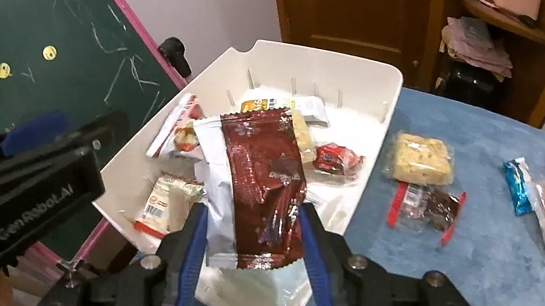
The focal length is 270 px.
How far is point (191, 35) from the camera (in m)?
0.989
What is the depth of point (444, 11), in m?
0.941
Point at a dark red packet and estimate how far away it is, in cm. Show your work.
Position in the image: (263, 154)
Endpoints: (258, 111), (276, 267)
Size in pixels = sqrt((276 - 258)^2 + (267 - 111)^2) = 157 px
Actual size: about 7.7 cm
Distance from the camera = focal length * actual size / size in pixels = 270 * 7.7 / 157 = 13.2 cm
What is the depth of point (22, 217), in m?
0.071
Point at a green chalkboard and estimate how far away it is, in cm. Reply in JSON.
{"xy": [100, 34], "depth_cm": 48.8}
